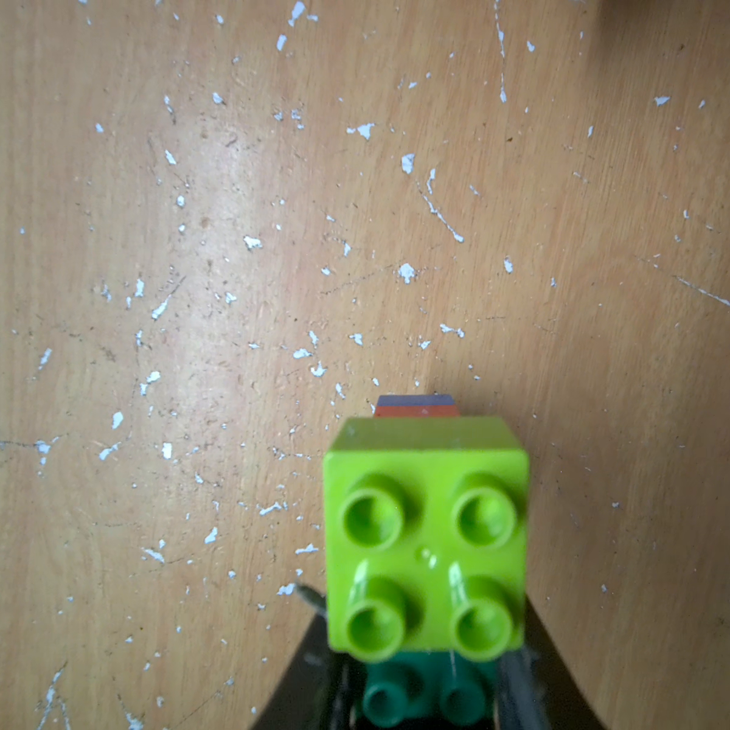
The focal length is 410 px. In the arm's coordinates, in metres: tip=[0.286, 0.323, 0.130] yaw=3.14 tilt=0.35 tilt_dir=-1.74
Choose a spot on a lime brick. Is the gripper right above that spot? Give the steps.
Lime brick: at (424, 536)
Where the gripper would land: (399, 433)
Offset right in the image ~ -0.001 m
Offset up in the image ~ 0.029 m (measured in the arm's xy plane; from this camera angle, the point appears below the landing spot)
Image right, in the arm's axes = (cos(yaw), sin(yaw)) = (cos(3.14), sin(3.14)) = (-1.000, 0.002)
Image up, in the arm's axes = (-sin(yaw), cos(yaw)) = (-0.002, -1.000)
Move = offset right * image right + offset up * image up = -0.001 * (-1.000, 0.002) + 0.029 * (-0.002, -1.000) = (0.001, -0.029) m
New position = tip + move = (0.286, 0.323) + (0.001, -0.029) = (0.287, 0.294) m
Length of the move = sqrt(0.001**2 + (-0.029)**2) = 0.029 m
Lined up (within 0.02 m)? 0.029 >= 0.02, so no
